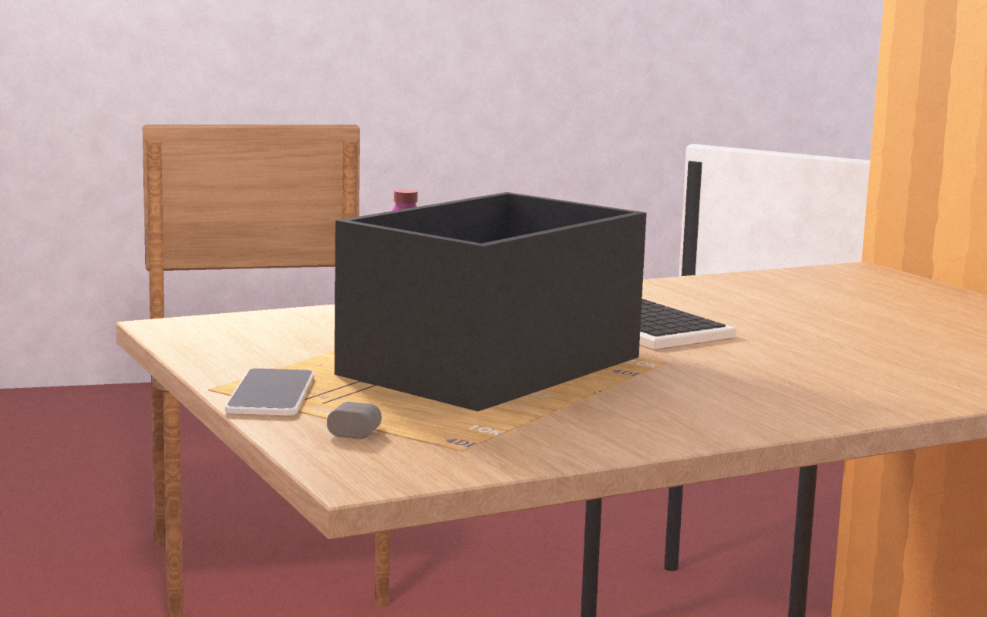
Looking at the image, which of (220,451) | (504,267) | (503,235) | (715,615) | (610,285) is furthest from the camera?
(220,451)

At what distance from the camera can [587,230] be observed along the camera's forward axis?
65.74 inches

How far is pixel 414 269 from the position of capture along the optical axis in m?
1.59

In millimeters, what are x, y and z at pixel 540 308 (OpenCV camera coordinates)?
(49, 0, 1623)

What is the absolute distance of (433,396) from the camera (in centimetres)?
160.0

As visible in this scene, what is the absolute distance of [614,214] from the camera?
177.5 cm

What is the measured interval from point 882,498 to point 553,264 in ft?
3.40

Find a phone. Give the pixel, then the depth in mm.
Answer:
[270,392], 1580 mm

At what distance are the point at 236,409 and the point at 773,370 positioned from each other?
0.62m

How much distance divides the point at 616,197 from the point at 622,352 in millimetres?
2814

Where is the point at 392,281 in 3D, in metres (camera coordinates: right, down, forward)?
(-0.105, -0.028, 1.610)

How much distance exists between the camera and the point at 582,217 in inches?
71.00

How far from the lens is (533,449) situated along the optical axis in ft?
4.78

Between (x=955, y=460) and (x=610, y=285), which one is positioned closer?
(x=610, y=285)

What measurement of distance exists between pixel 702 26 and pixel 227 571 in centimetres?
228.8

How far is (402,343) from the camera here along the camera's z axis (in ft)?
5.30

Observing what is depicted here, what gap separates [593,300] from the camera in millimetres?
1702
